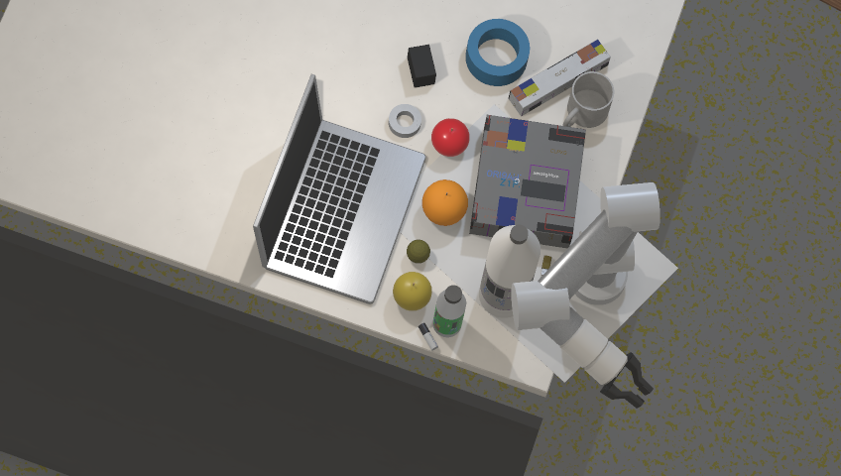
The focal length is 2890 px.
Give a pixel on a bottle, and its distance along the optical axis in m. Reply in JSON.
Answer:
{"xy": [508, 268], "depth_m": 4.924}

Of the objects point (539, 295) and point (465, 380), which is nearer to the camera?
point (539, 295)

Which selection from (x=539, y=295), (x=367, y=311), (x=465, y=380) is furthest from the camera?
(x=465, y=380)

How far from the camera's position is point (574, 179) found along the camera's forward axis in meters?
5.183

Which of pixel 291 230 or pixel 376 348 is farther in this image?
pixel 376 348

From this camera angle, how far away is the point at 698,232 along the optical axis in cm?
605.8

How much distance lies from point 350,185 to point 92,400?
608 millimetres

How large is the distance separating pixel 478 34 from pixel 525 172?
0.288 m

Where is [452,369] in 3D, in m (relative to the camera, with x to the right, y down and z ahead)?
(0.066, 0.269, 5.918)

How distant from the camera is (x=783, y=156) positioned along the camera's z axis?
613.1 cm

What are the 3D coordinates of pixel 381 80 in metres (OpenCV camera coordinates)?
(-0.072, -0.288, 5.296)

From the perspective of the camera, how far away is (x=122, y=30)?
5301 millimetres

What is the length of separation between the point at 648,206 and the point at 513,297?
26.9 centimetres

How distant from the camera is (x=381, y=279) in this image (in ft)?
16.888

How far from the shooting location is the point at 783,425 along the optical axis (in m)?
5.918

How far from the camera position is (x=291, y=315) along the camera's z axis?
5938 mm

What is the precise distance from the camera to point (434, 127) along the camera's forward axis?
5220 mm

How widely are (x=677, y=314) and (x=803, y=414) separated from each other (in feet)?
1.081
